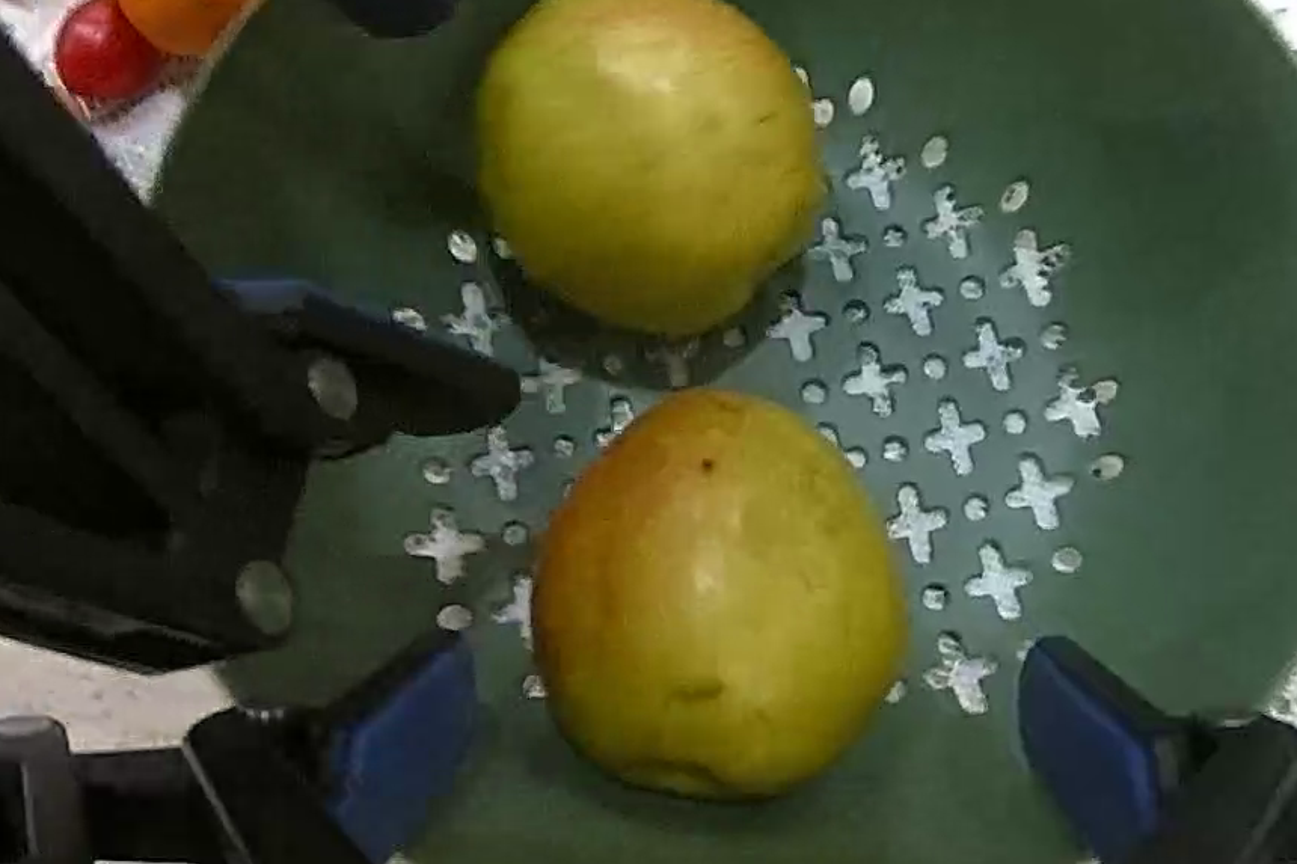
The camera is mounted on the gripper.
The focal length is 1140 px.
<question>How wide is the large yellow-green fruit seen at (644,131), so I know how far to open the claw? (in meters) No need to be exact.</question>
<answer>Approximately 0.06 meters.</answer>
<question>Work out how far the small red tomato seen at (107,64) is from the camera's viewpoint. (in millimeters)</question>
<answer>Approximately 248 millimeters.</answer>
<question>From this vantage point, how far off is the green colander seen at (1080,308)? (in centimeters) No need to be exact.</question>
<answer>Approximately 24 centimeters.</answer>
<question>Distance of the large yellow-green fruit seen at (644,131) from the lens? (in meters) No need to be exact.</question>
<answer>Approximately 0.19 meters.</answer>
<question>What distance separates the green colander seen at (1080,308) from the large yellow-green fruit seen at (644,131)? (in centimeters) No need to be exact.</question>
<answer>Approximately 11 centimeters.</answer>
